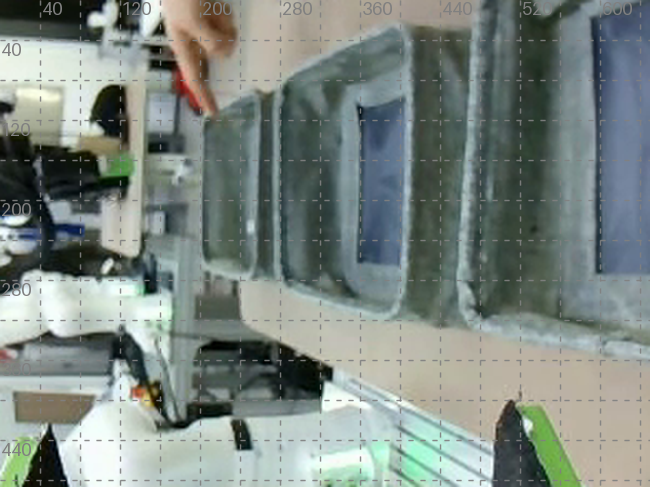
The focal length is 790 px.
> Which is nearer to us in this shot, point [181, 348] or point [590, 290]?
Point [590, 290]
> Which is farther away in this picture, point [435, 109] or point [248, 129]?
Point [248, 129]
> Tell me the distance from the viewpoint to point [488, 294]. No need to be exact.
About 46 centimetres
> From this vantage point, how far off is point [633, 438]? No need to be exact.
About 43 centimetres
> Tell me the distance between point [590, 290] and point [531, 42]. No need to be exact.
About 16 centimetres
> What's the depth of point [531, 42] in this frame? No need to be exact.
About 49 centimetres
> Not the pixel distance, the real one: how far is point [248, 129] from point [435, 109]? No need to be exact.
About 62 centimetres
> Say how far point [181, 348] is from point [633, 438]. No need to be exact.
About 199 centimetres
